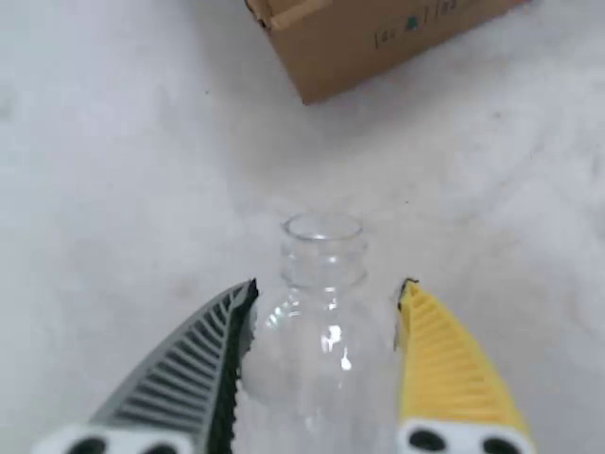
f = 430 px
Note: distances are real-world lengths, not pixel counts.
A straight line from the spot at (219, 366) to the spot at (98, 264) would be 4.7 in long.
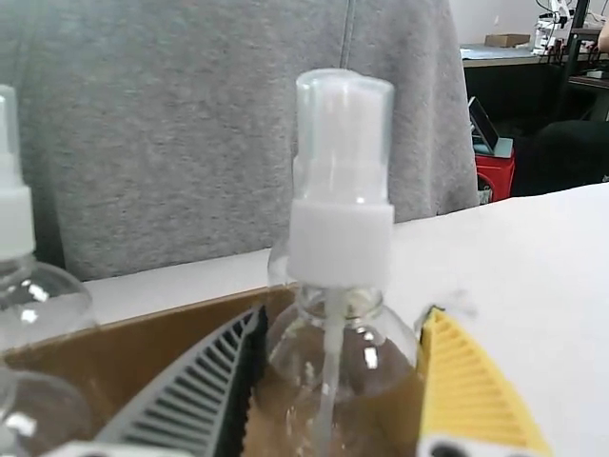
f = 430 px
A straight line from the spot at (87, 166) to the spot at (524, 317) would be 11.0 in long.
